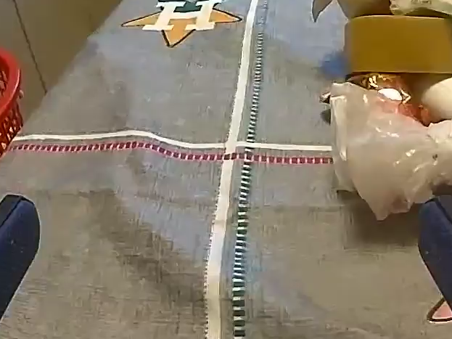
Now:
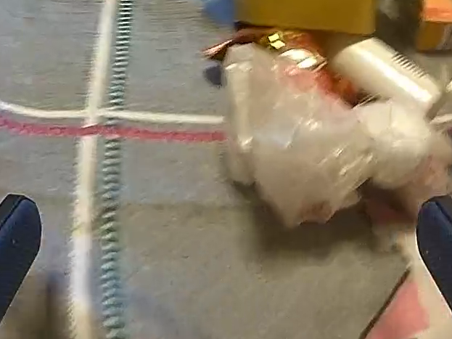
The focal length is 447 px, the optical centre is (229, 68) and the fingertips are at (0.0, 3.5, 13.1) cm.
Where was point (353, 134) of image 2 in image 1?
[423, 142]
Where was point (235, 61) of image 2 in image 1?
[335, 95]
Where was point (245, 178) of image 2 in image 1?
[348, 186]
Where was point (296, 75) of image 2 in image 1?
[382, 102]
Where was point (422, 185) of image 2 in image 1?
out of view
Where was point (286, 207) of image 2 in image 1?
[374, 203]
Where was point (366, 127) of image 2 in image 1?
[432, 137]
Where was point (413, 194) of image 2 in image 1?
out of view
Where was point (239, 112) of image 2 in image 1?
[338, 133]
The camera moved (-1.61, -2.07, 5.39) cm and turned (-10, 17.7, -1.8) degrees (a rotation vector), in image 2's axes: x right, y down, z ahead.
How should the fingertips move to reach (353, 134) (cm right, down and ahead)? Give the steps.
Same point in image 1: (423, 142)
Lens distortion: too large to triangulate
Depth ≈ 13.6 cm
Right of the camera ≈ 3.9 cm
Down from the camera ≈ 2.1 cm
Offset = (right, down, depth) - fingertips = (3.9, 2.1, 13.6) - (0.0, 3.5, 13.1) = (3.9, -1.4, 0.5) cm
Between the fingers? maybe
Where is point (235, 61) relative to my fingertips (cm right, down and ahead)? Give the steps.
Same point in image 1: (335, 95)
Lens distortion: small
With the camera's turn undone = (335, 95) rotated by (10, -17.7, 1.8) degrees = (195, 18)
Shift in y = 18 - 61 = -43 px
Pixels from centre = 18 - 68 = -50 px
Depth = (focal length × move down - pixels from centre × move ahead) / shift = (447 × (-2.07) - (-50) × 5.39) / (-43) = (-925.29 - (-269.5)) / (-43) = -655.79 / (-43) = 15.3 cm
Right of the camera = (x - centre x) × depth / focal length = (235 - 229) × 15.3 / 447 = 0.2 cm
Down from the camera = (y - centre y) × depth / focal length = (61 - 68) × 15.3 / 447 = -0.2 cm
Offset = (right, down, depth) - fingertips = (0.2, -0.2, 15.3) - (0.0, 3.5, 13.1) = (0.2, -3.7, 2.2) cm
Between the fingers? no
